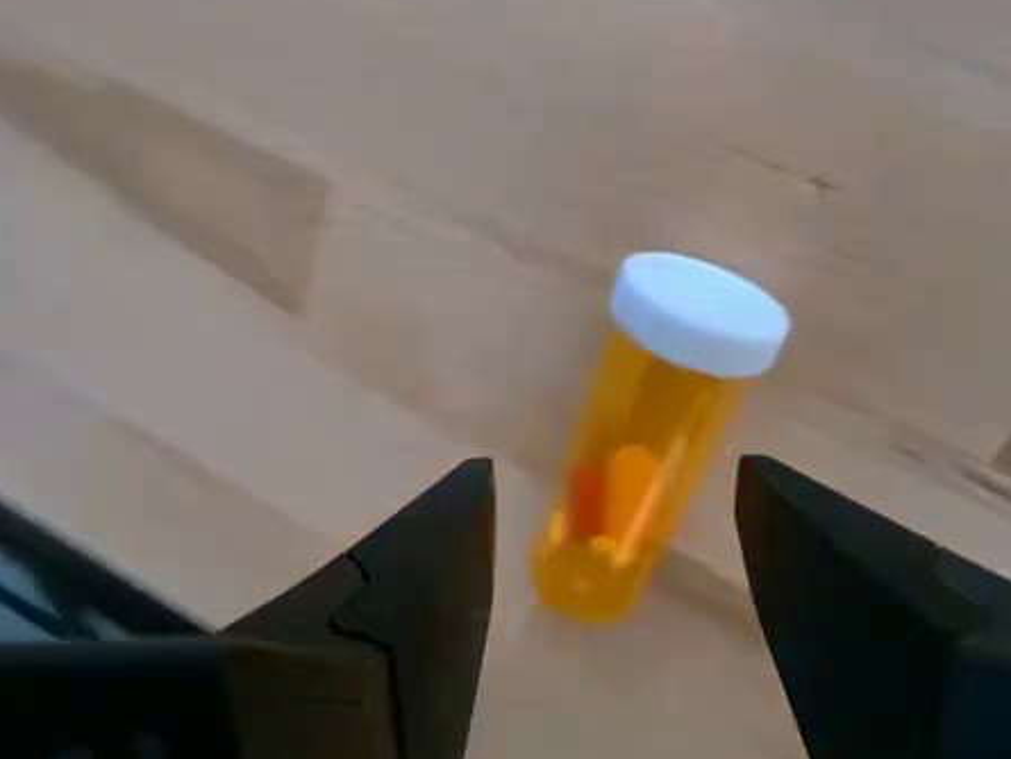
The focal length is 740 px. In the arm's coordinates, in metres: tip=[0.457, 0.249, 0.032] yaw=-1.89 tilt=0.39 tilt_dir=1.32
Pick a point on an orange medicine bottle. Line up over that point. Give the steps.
Orange medicine bottle: pixel (646, 444)
Where the gripper would land: (658, 435)
Gap right in the image ≈ -0.001 m
Gap up in the image ≈ -0.003 m
Image right, in the arm's axes = (cos(yaw), sin(yaw)) = (cos(-1.89), sin(-1.89)) = (-0.314, -0.949)
Image up, in the arm's axes = (-sin(yaw), cos(yaw)) = (0.949, -0.314)
Move = gap right · image right + gap up · image up = -0.001 · (-0.314, -0.949) + (-0.003) · (0.949, -0.314) = (-0.003, 0.002) m
Goal = tip + move = (0.457, 0.249) + (-0.003, 0.002) = (0.454, 0.251) m
Length of the move = √((-0.003)² + 0.002²) = 0.004 m
Lined up before the move (within 0.02 m)? 0.004 < 0.02, so yes
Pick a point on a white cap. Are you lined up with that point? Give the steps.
White cap: pixel (700, 312)
Where the gripper would land: (658, 435)
Gap right in the image ≈ 0.006 m
Gap up in the image ≈ 0.023 m
Image right, in the arm's axes = (cos(yaw), sin(yaw)) = (cos(-1.89), sin(-1.89)) = (-0.314, -0.949)
Image up, in the arm's axes = (-sin(yaw), cos(yaw)) = (0.949, -0.314)
Move = gap right · image right + gap up · image up = 0.006 · (-0.314, -0.949) + 0.023 · (0.949, -0.314) = (0.020, -0.013) m
Goal = tip + move = (0.457, 0.249) + (0.020, -0.013) = (0.477, 0.236) m
Length of the move = √(0.020² + (-0.013)²) = 0.024 m
Lined up (within 0.02 m)? 0.024 ≥ 0.02, so no
